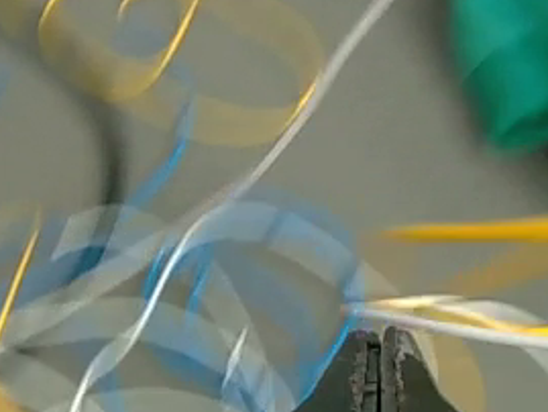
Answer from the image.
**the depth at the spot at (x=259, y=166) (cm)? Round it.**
36 cm

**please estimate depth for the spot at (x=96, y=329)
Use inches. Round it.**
12 in

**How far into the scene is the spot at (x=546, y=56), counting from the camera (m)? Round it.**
0.40 m

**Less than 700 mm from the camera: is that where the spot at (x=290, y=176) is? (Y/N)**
Y

